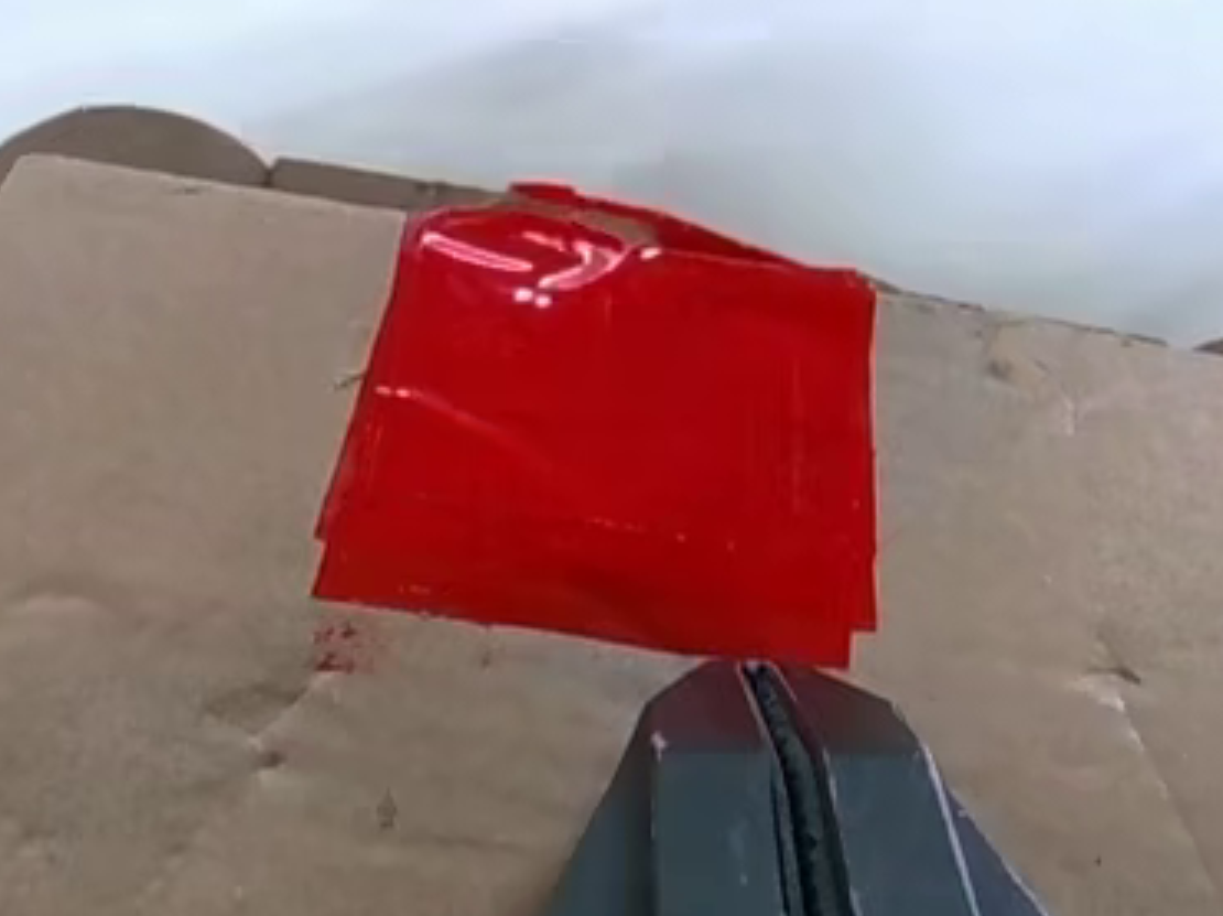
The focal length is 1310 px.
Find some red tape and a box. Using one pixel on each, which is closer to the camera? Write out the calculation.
Red tape: pixel (609, 441), depth ≈ 11.8 cm
Box: pixel (80, 877), depth ≈ 9.0 cm
Compare the depths: 9.0 < 11.8
Closer: box
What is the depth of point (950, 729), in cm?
10.7
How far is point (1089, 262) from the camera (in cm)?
24.3
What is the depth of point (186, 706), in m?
0.098
